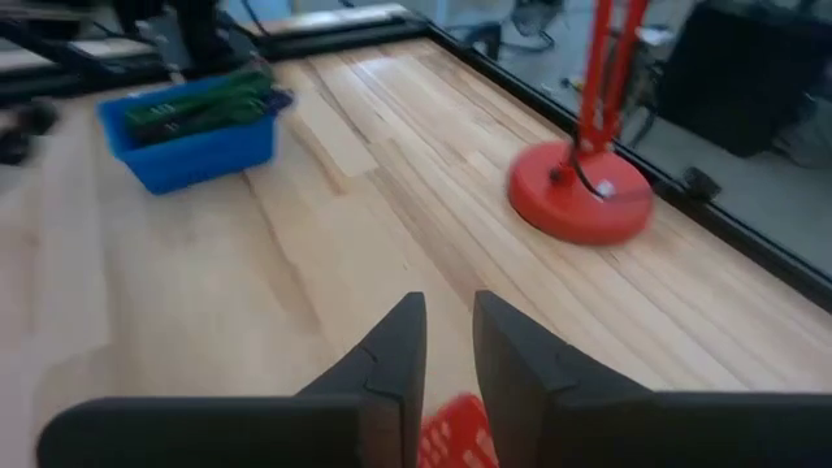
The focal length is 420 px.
Before approaching the red basket at (x=455, y=440), the arm must first move 1 centimeter to the right and 13 centimeters down.
The TCP must translate sideways to align with the blue basket at (x=172, y=164), by 24 centimeters to the left.
For the fingertips to be even with the blue basket at (x=172, y=164), the arm must advance 30 centimeters.
The camera sees the red basket at (x=455, y=440) at a depth of 23 centimeters.
